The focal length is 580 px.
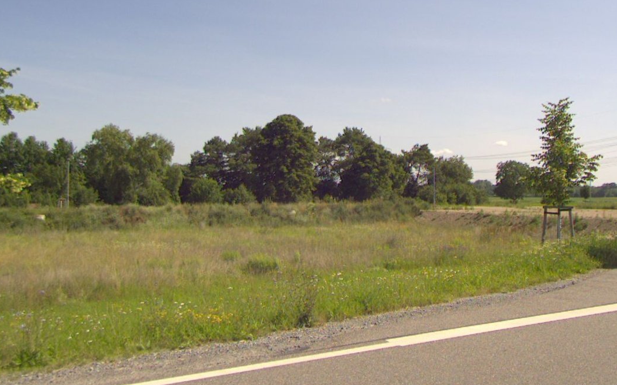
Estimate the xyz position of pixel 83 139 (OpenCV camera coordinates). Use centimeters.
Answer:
(-2812, -640, 7187)

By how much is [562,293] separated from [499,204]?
62.6 m

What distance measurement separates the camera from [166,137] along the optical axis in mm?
78178

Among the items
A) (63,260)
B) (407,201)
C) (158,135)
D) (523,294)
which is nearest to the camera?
(523,294)

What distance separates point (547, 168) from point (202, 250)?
19.5 metres

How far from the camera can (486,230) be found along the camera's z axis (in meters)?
42.4

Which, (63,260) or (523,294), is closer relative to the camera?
(523,294)

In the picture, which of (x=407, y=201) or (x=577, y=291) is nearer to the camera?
(x=577, y=291)

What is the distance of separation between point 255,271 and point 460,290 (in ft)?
54.8

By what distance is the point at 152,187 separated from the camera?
6631 cm

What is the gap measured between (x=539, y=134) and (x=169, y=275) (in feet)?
47.1

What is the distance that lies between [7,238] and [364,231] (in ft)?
81.2

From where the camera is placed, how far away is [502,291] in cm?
843

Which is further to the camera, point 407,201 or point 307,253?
point 407,201

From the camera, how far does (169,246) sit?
31357 millimetres

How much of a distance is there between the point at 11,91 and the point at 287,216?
50851 millimetres

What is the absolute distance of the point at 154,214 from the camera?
5063 centimetres

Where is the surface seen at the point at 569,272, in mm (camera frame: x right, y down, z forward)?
(4605, 1354, 10357)

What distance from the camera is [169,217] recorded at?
50027mm

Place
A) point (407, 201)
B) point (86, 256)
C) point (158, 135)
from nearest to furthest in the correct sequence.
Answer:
point (86, 256) < point (407, 201) < point (158, 135)

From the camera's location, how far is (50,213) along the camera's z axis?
4743 cm

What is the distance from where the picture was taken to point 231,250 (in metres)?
28.8

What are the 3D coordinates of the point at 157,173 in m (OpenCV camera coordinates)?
(-19.95, -2.44, 76.12)
